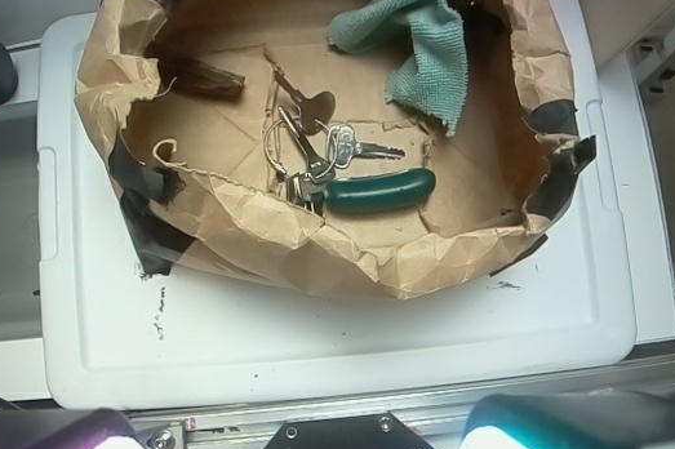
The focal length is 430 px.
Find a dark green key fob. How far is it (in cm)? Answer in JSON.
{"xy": [378, 191], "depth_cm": 28.0}
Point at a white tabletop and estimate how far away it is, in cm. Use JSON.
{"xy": [324, 336], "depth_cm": 29.3}
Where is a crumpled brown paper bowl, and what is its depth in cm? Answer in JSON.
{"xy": [285, 247], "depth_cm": 18.3}
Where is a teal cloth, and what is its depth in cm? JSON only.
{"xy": [440, 54], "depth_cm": 25.1}
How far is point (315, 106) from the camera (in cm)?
30.1
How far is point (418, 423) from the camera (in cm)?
28.6
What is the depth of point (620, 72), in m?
0.30
